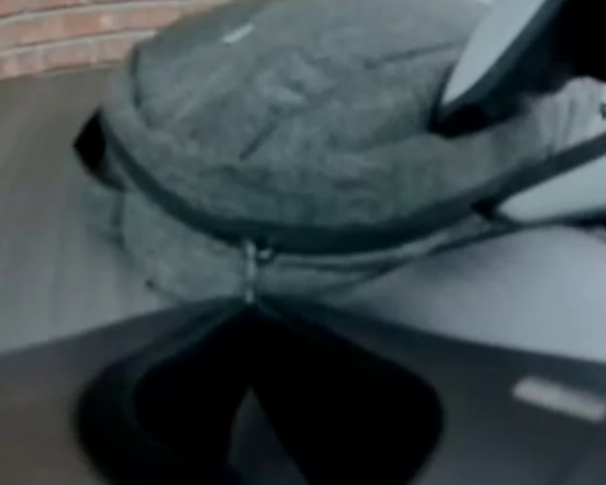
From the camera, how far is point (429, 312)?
Roughly 16.2 centimetres
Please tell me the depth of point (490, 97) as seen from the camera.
Roughly 9.7 centimetres
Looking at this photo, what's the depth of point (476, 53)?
Roughly 9.7 centimetres
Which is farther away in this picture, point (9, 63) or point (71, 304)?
Point (9, 63)
